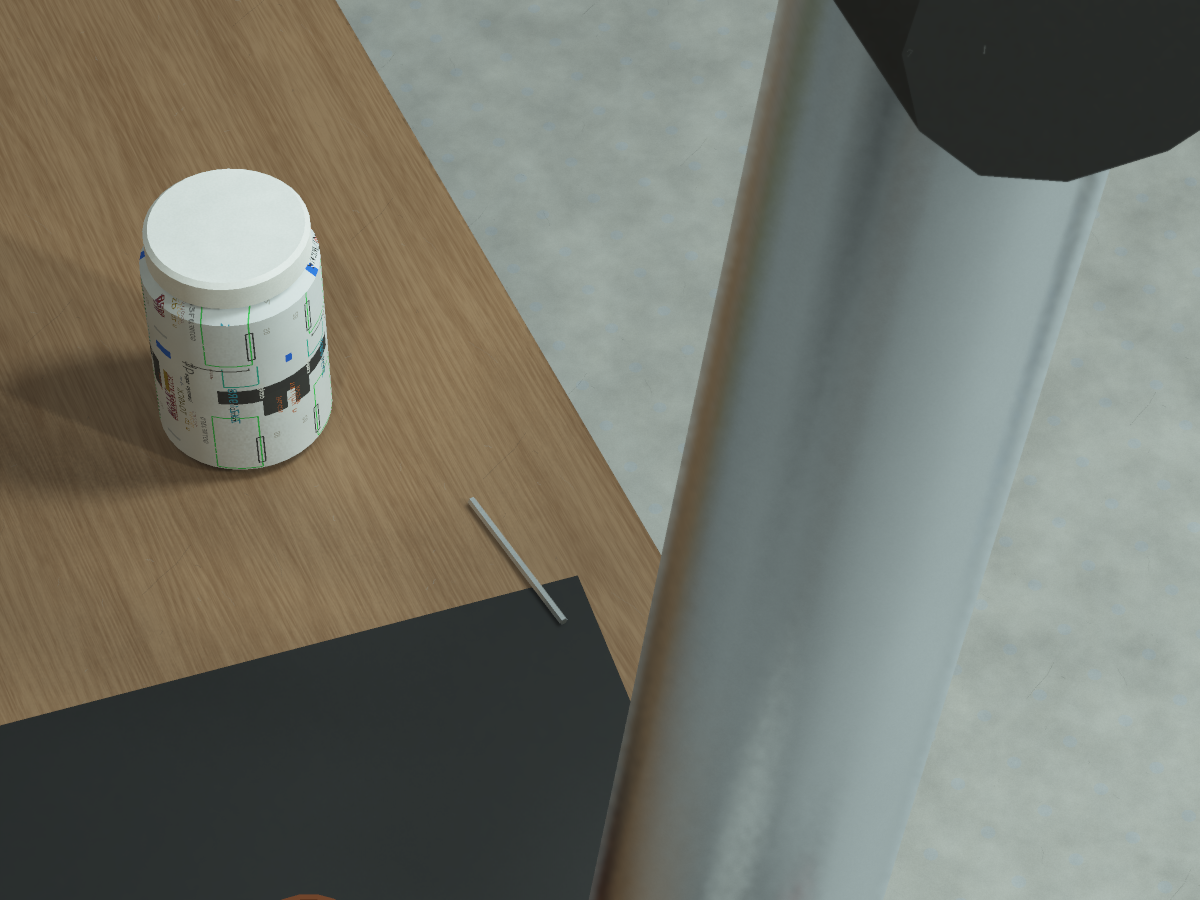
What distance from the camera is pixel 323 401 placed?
1.516m

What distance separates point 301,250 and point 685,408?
1.088 metres

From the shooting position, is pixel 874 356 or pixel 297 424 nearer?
pixel 874 356

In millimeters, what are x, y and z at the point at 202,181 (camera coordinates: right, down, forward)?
(-161, -109, 1468)

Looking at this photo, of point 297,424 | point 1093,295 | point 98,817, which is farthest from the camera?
point 1093,295

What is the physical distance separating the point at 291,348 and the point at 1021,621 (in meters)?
1.024

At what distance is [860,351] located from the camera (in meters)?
0.806

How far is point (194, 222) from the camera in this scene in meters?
1.454

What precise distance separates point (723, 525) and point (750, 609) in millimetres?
23

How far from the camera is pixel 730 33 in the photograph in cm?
276.2

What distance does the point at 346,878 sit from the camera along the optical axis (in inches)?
54.62

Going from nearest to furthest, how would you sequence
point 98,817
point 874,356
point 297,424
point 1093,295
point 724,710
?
point 874,356, point 724,710, point 98,817, point 297,424, point 1093,295

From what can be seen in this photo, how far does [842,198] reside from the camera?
0.779 m

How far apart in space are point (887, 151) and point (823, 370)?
0.068 m

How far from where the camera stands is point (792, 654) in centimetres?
88.0

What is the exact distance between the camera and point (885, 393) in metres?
0.813

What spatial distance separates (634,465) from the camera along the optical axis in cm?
248.4

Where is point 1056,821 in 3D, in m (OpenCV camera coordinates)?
(0.288, 0.235, 2.295)

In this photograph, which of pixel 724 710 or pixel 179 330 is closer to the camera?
pixel 724 710

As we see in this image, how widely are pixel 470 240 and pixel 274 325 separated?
175mm

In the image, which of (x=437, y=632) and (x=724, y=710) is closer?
(x=724, y=710)

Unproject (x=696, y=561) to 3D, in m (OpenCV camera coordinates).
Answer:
(0.023, 0.027, 0.884)

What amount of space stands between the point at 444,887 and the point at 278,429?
22.2 centimetres
